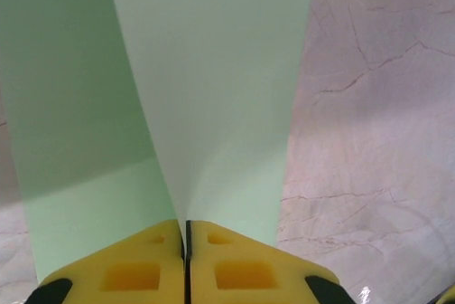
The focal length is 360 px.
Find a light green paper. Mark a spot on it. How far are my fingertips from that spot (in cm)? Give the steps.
Where the fingertips would meet: pixel (186, 239), depth: about 9.3 cm
Light green paper: pixel (93, 187), depth: about 11.0 cm
Ahead = object depth - fingertip depth = 11.0 - 9.3 = 1.7 cm
Right of the fingertips: about -2.9 cm
Down from the fingertips: about -1.0 cm
Straight-line distance = sqrt(ahead^2 + right^2 + down^2) = sqrt(1.7^2 + (-2.9)^2 + (-1.0)^2) = 3.5 cm
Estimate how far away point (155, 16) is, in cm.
10.1
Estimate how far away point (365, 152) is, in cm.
17.9
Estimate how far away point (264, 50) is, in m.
0.125
